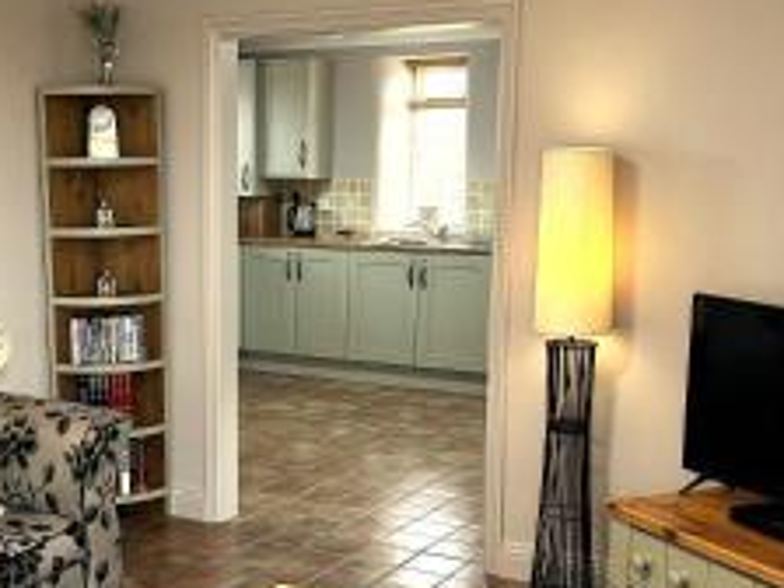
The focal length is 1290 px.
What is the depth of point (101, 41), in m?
5.191
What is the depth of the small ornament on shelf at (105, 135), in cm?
513.7
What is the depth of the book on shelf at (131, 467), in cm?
548.2
